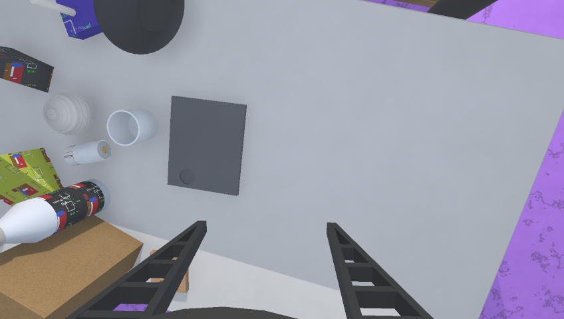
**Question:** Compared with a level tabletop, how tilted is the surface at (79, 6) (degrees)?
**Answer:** 0 deg

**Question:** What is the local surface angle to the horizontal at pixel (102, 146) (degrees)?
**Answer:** 89 deg

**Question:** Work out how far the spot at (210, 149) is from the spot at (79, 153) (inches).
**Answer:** 8.2 inches

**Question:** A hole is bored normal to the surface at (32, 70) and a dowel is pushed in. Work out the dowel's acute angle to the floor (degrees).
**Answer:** 0 deg

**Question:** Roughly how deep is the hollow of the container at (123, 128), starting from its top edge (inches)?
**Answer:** 1.8 inches

